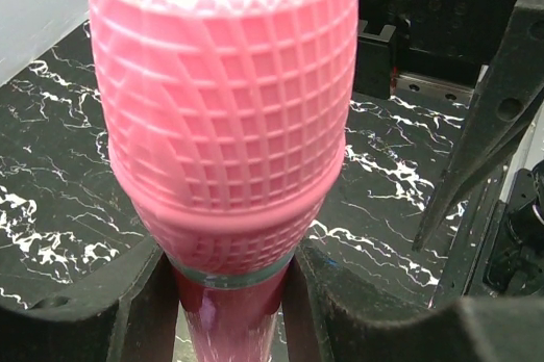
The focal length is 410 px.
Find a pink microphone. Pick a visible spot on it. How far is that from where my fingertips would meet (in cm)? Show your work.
Where the fingertips would meet: pixel (231, 228), depth ≈ 14.9 cm
Pink microphone: pixel (224, 24), depth ≈ 4.9 cm
Ahead = object depth - fingertip depth = 4.9 - 14.9 = -10.0 cm
Right of the fingertips ≈ 0.0 cm
Down from the fingertips ≈ -3.7 cm
Total distance = √(ahead² + right² + down²) = √((-10.0)² + 0.0² + (-3.7)²) = 10.7 cm
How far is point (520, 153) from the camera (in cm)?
60.8
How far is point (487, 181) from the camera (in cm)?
58.2
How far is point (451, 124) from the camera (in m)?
0.632
